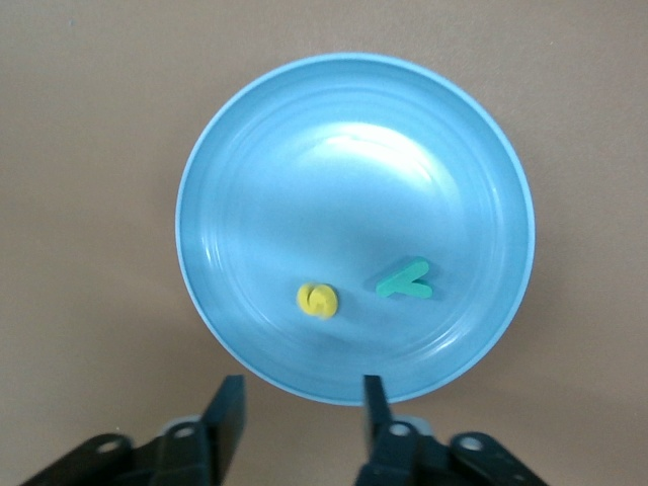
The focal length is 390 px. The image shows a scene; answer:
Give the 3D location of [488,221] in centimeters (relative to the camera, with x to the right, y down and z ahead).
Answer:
(8.8, -1.4, 21.4)

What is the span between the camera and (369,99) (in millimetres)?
210

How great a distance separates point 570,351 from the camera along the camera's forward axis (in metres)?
0.24

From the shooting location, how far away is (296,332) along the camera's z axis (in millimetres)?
251

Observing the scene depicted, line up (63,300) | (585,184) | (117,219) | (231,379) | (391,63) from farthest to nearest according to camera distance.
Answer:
(63,300) → (117,219) → (585,184) → (391,63) → (231,379)

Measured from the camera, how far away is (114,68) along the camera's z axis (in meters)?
0.24

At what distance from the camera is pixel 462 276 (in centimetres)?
22.7

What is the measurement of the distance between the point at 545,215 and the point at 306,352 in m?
0.16

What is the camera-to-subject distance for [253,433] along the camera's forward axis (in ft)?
0.94

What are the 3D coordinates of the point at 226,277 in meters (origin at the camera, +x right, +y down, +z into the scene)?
(-0.063, 0.019, 0.246)

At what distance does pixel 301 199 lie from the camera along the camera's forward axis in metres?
0.23

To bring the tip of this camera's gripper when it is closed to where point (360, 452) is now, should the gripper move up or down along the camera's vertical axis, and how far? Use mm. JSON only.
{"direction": "down", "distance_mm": 83}

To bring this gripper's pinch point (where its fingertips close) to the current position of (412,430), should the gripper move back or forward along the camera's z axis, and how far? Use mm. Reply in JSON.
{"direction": "back", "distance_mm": 49}

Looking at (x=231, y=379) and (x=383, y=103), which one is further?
(x=383, y=103)

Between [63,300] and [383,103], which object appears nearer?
[383,103]

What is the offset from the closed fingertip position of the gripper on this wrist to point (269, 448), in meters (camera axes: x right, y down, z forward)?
(-0.032, 0.086, 0.125)

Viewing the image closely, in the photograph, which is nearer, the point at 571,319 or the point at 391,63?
the point at 391,63

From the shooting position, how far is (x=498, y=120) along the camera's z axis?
213 millimetres

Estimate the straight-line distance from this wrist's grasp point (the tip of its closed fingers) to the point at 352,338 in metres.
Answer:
0.09

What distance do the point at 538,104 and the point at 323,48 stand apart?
0.395 ft

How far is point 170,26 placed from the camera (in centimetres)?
22.7

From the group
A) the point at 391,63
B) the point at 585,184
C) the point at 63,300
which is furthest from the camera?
the point at 63,300

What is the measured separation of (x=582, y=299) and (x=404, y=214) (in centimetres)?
11.7

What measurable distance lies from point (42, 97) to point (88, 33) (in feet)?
0.17

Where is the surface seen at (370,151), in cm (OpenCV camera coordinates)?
(2.4, -5.4, 22.1)

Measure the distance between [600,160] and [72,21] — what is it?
0.32 metres

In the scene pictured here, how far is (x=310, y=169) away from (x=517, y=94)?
119mm
